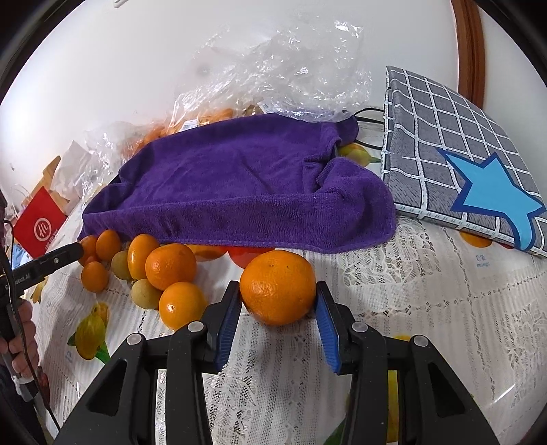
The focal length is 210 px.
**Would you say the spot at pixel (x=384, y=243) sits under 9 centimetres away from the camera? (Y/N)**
N

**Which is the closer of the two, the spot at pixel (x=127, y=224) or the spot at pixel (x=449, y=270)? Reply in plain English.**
The spot at pixel (x=449, y=270).

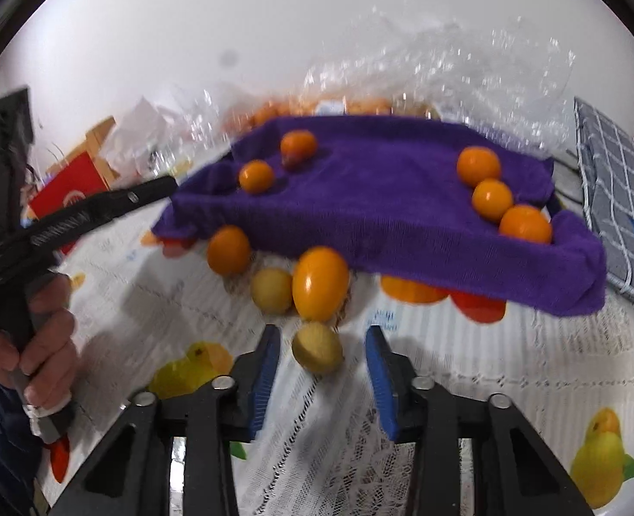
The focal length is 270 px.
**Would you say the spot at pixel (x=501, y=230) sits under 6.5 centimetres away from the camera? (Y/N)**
N

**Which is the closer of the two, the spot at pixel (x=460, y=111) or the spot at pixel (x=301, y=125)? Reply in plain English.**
The spot at pixel (x=460, y=111).

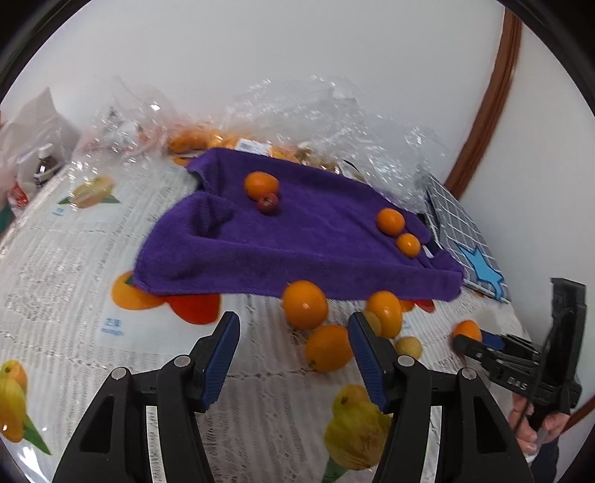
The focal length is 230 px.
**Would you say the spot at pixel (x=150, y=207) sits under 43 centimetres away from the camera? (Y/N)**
Y

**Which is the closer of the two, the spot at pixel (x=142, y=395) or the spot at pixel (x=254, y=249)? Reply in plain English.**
The spot at pixel (x=142, y=395).

